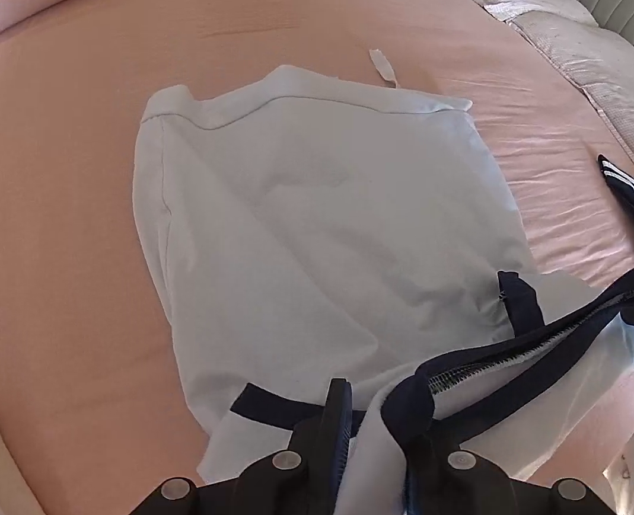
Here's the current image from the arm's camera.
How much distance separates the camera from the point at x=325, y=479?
68 mm
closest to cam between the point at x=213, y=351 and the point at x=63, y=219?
The point at x=213, y=351
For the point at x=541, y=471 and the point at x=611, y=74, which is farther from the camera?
The point at x=611, y=74
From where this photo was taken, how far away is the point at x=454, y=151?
319 mm
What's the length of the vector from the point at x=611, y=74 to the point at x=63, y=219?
906 mm
